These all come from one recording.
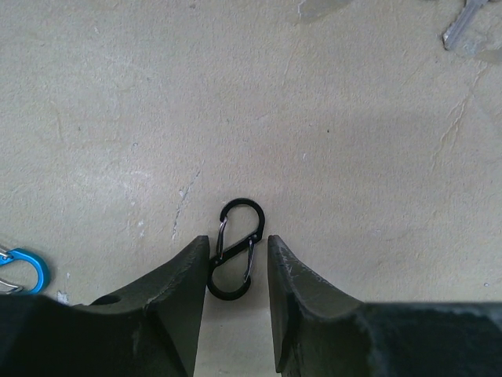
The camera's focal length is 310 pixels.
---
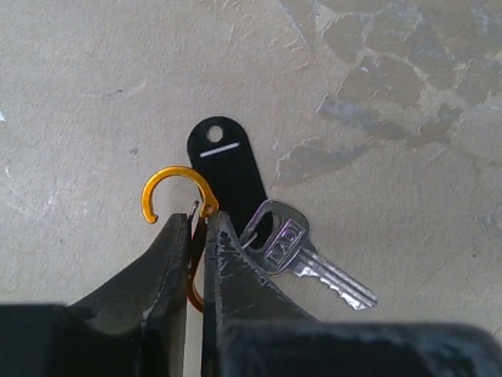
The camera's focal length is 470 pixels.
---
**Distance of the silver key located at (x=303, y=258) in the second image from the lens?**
Approximately 166 millimetres.

